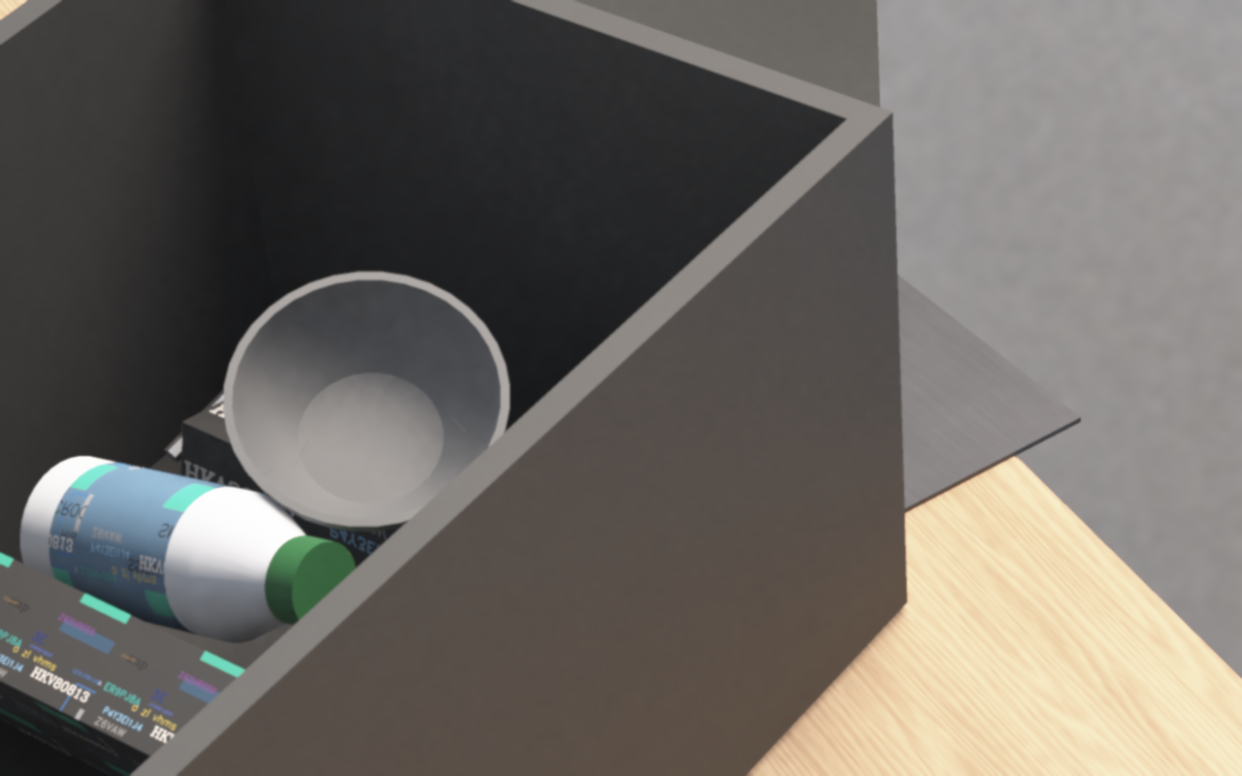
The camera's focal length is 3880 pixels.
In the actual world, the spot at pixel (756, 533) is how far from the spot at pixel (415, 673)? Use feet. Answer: 0.6 ft.
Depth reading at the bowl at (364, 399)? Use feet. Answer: 4.4 ft.
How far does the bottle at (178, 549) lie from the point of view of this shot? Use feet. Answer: 4.2 ft.
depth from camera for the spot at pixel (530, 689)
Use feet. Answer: 4.0 ft.
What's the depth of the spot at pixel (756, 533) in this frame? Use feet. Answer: 4.3 ft.
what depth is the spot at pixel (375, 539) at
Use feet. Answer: 4.6 ft.
